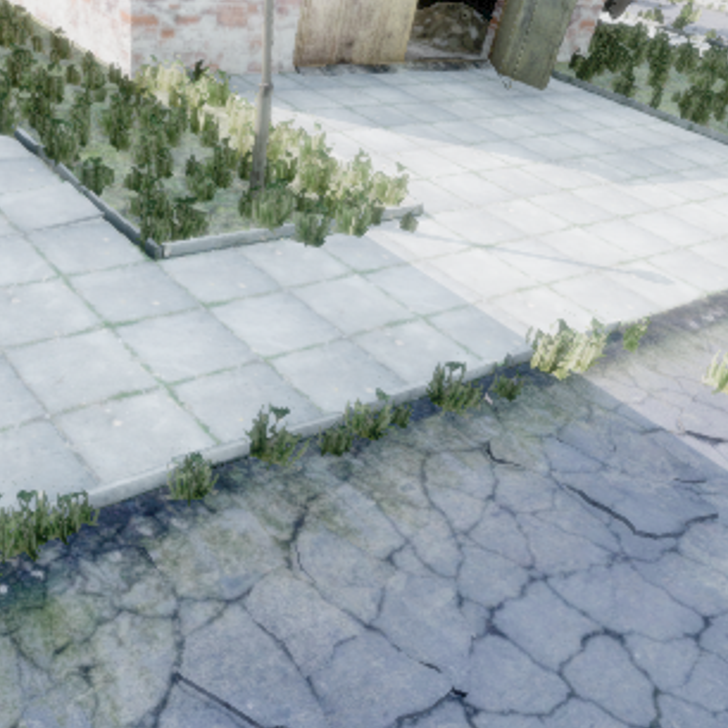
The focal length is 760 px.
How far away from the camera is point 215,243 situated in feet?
27.6

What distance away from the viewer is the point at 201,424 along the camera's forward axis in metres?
5.84

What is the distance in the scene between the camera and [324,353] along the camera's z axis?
23.4 feet

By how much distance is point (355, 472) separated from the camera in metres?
5.77

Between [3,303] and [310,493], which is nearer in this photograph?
[310,493]

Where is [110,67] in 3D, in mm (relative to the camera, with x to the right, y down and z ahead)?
(-4132, -4656, 12627)

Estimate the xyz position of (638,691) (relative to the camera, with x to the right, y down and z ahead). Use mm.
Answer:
(1640, 1993, 4619)

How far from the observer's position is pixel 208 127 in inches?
449

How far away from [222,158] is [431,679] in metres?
7.32

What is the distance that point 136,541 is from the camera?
467cm

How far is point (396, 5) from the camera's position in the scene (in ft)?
53.8

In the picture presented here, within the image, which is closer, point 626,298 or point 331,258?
point 331,258

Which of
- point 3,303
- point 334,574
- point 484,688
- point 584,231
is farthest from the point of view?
point 584,231

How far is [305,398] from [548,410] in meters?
2.19

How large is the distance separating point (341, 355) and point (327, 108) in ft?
26.0

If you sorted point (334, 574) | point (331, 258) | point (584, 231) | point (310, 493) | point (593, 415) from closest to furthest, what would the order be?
point (334, 574) < point (310, 493) < point (593, 415) < point (331, 258) < point (584, 231)

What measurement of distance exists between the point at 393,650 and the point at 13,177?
743cm

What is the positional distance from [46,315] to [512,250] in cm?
583

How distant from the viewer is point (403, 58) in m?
17.2

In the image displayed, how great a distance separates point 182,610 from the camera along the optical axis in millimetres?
4293

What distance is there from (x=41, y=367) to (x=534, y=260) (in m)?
6.23

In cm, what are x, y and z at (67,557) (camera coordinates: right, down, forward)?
(-185, 120, 442)

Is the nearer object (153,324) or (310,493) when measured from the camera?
(310,493)
